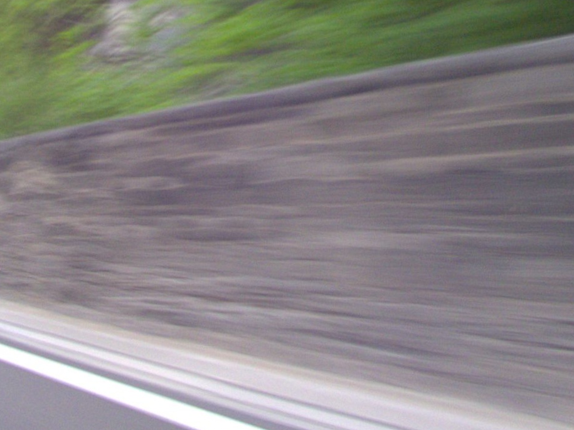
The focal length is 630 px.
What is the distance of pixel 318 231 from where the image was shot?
5.51 metres

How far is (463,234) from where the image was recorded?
186 inches

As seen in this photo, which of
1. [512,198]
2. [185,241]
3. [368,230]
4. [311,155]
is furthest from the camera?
[185,241]

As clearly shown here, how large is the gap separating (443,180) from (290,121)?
1593 mm

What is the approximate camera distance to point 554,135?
171 inches

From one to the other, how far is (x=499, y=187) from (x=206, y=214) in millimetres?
3001

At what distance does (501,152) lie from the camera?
4586mm

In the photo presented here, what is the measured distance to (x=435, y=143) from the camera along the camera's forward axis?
15.9 ft

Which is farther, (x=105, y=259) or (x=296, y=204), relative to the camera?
(x=105, y=259)

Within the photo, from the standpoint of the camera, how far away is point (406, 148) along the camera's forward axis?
5.10m

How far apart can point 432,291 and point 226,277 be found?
2.29 metres

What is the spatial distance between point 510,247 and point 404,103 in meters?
1.38

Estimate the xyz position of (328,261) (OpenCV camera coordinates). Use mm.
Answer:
(347, 388, 5456)

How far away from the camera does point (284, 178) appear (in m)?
5.84

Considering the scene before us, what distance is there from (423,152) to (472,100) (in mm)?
520

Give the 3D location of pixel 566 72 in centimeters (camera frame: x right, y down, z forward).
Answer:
(184, -92, 427)

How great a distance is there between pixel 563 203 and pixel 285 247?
2.40 metres

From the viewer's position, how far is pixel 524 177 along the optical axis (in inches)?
177

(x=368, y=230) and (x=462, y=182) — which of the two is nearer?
(x=462, y=182)

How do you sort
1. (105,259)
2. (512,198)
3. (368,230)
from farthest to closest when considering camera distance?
(105,259) > (368,230) > (512,198)

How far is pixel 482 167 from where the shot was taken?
4.66 metres

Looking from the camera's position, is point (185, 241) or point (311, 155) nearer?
point (311, 155)

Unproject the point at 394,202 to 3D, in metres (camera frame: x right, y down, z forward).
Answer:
(0.85, -0.10, 5.08)
